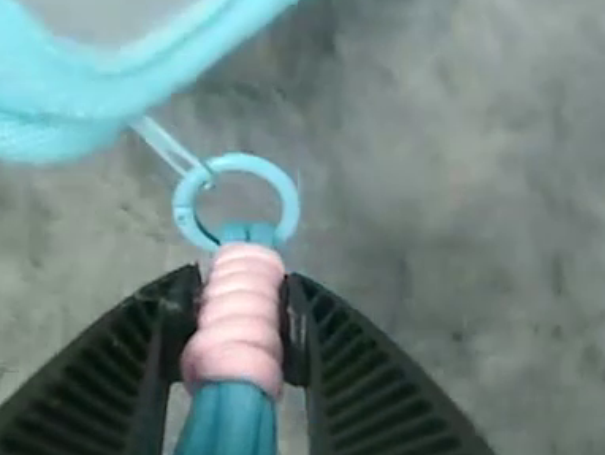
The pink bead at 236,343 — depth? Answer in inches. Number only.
4.8
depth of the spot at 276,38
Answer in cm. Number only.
20.2
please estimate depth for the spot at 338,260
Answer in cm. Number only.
20.8
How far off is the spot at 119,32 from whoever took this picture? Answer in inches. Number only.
7.3
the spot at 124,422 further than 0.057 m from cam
Yes.
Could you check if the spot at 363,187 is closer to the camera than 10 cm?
No.
